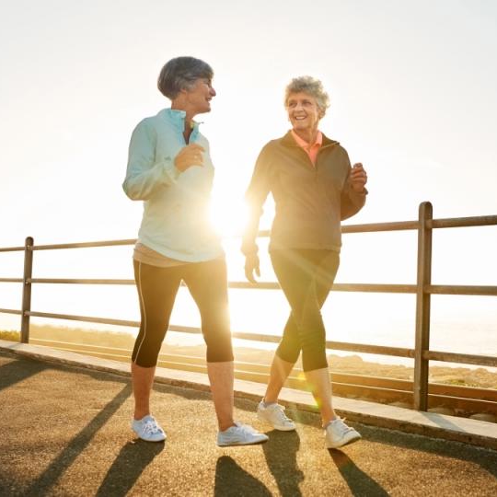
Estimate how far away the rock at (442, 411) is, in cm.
551.6
